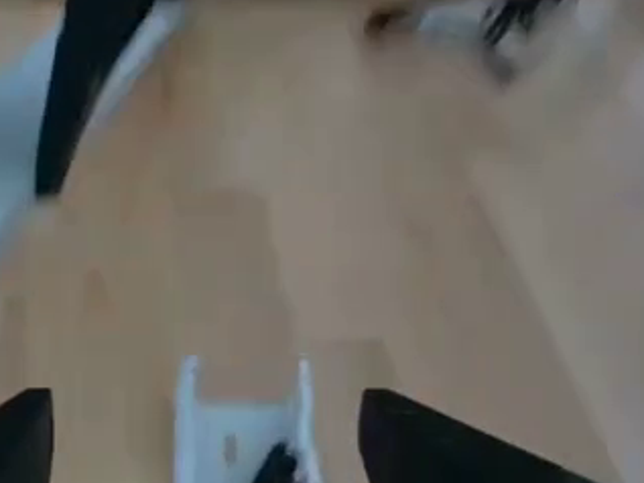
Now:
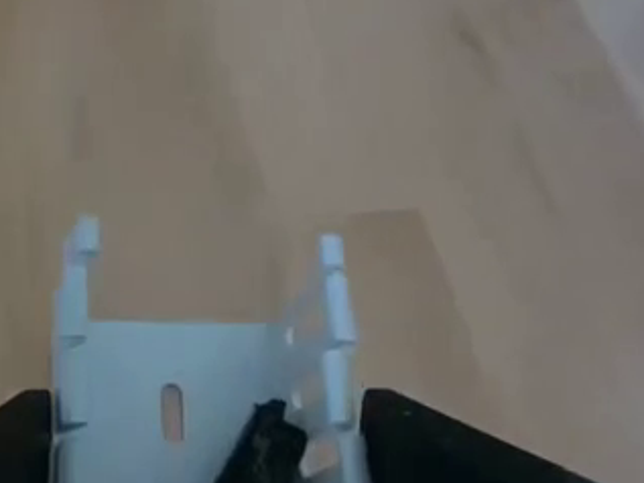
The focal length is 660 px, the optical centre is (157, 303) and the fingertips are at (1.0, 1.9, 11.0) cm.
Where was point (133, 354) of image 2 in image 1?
[212, 420]
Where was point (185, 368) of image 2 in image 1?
[238, 427]
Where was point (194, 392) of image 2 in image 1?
[241, 439]
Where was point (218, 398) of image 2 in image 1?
[253, 442]
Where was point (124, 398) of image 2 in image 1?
[206, 442]
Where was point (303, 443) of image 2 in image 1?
[295, 464]
